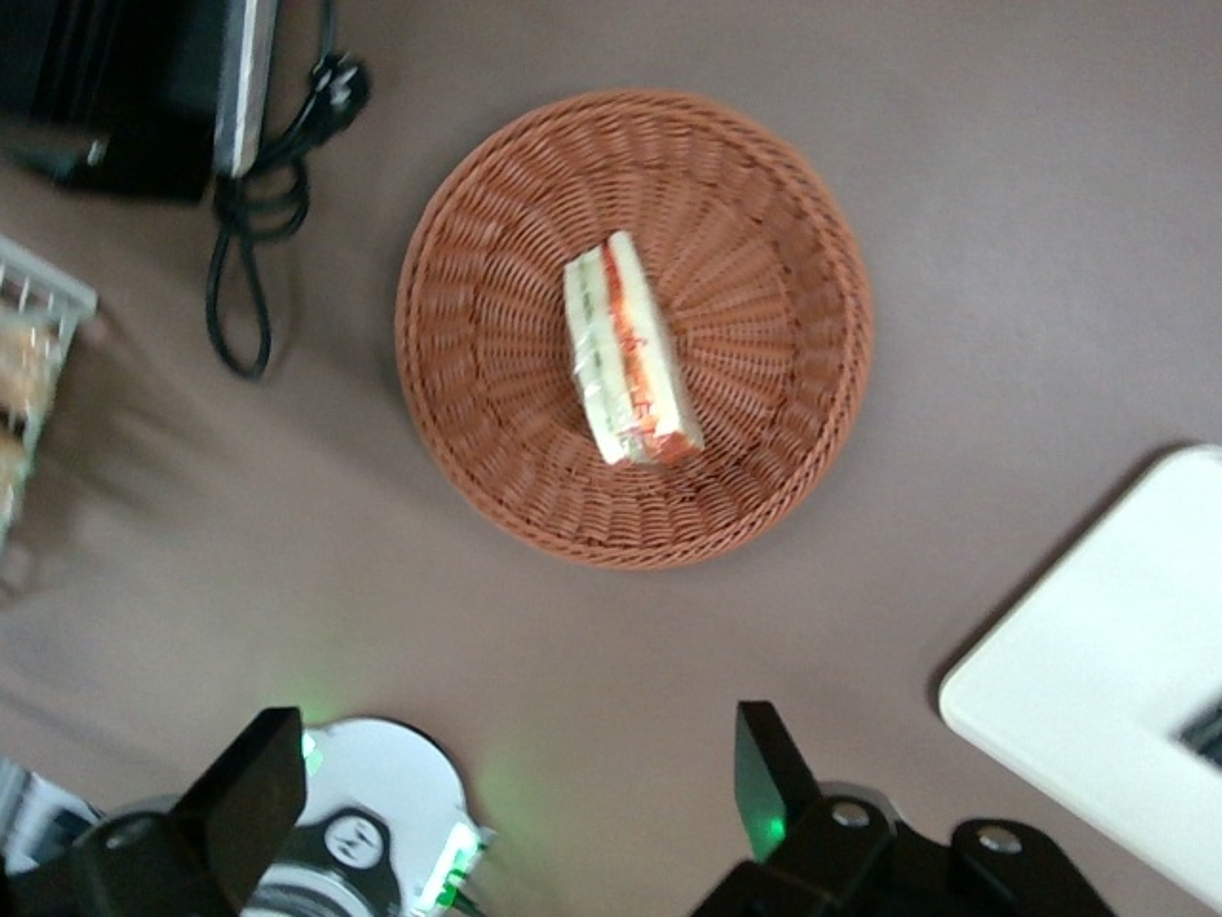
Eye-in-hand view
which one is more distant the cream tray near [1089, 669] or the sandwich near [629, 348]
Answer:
The cream tray.
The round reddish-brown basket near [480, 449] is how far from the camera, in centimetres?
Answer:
50.6 cm.
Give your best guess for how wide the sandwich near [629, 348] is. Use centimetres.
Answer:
5.7 cm.
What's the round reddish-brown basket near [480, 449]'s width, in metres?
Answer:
0.292 m.
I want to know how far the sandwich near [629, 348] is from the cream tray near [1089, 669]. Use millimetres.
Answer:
419 mm.
